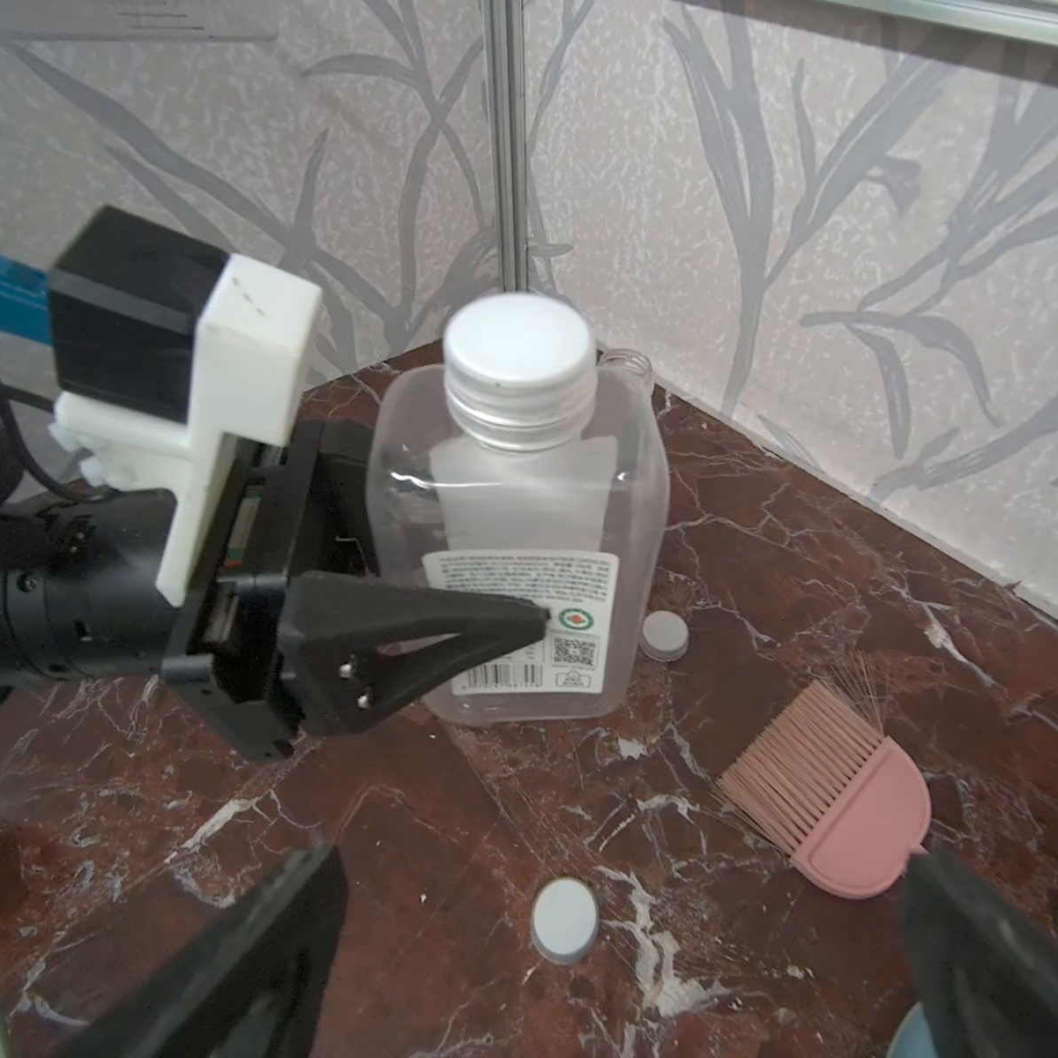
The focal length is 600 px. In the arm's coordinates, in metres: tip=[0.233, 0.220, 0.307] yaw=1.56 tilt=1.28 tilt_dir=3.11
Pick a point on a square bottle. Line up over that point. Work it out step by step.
Square bottle: pixel (522, 513)
Going straight down, the gripper lands: below the picture
Gap right in the picture ≈ -0.028 m
Gap up in the picture ≈ 0.090 m
Picture right, in the arm's axes = (cos(yaw), sin(yaw)) = (cos(1.56), sin(1.56)) = (0.011, 1.000)
Picture up, in the arm's axes = (-sin(yaw), cos(yaw)) = (-1.000, 0.011)
Move = gap right · picture right + gap up · picture up = -0.028 · (0.011, 1.000) + 0.090 · (-1.000, 0.011) = (-0.090, -0.027) m
New position = tip + move = (0.233, 0.220) + (-0.090, -0.027) = (0.143, 0.193) m
Distance to move = √((-0.090)² + (-0.027)²) = 0.094 m
Lined up before moving (within 0.02 m)? 0.094 ≥ 0.02, so no
